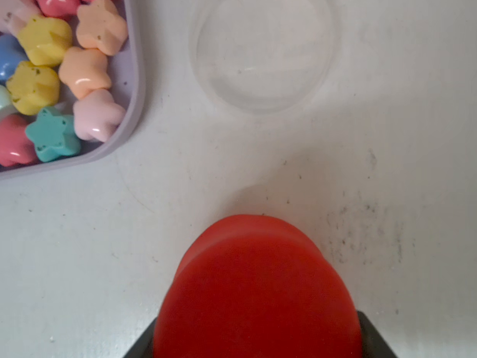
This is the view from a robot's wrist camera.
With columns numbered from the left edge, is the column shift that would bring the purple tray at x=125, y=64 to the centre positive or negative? positive
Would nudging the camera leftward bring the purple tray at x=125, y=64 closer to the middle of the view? yes
